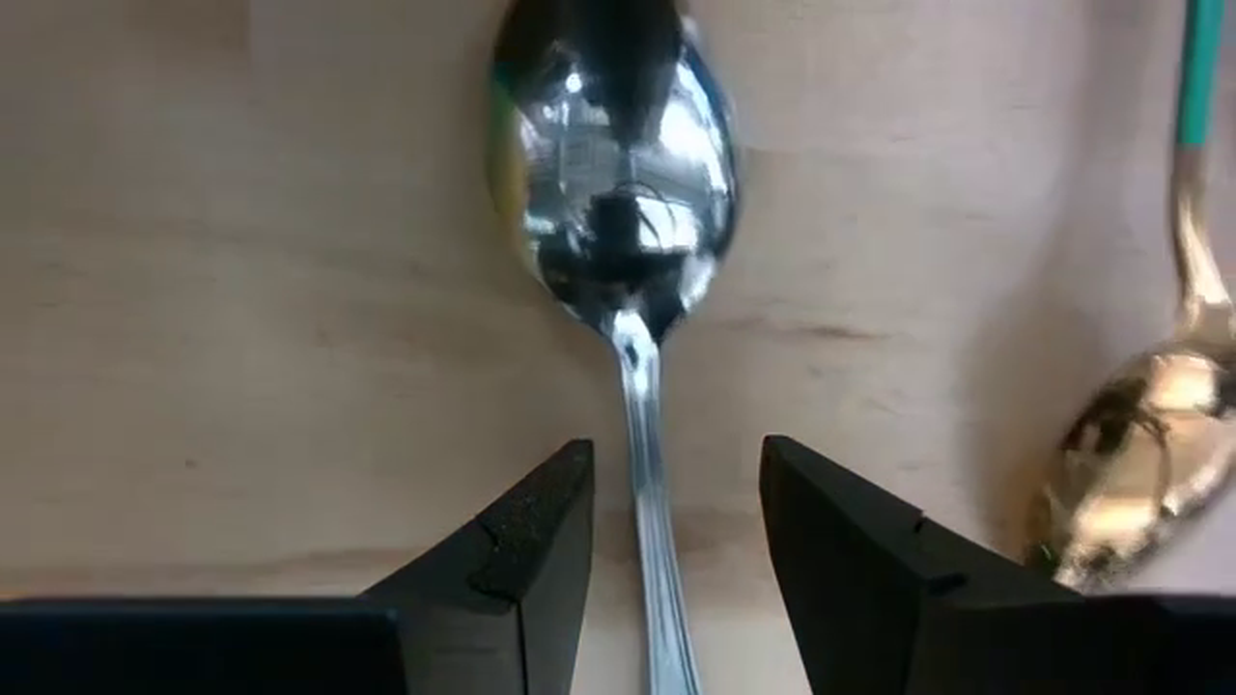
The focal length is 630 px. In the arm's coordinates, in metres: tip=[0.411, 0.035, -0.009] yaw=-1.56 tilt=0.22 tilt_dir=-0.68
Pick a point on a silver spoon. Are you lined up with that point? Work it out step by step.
Silver spoon: at (615, 176)
Going straight down, the gripper lands at: (677, 457)
Gap right in the image ~ -0.012 m
Gap up in the image ~ 0.047 m
Image right, in the arm's axes = (cos(yaw), sin(yaw)) = (cos(-1.56), sin(-1.56)) = (0.011, -1.000)
Image up, in the arm's axes = (-sin(yaw), cos(yaw)) = (1.000, 0.011)
Move = gap right * image right + gap up * image up = -0.012 * (0.011, -1.000) + 0.047 * (1.000, 0.011) = (0.047, 0.013) m
Goal = tip + move = (0.411, 0.035) + (0.047, 0.013) = (0.458, 0.048) m
Length of the move = sqrt(0.047**2 + 0.013**2) = 0.049 m
Lined up (within 0.02 m)? 0.049 >= 0.02, so no
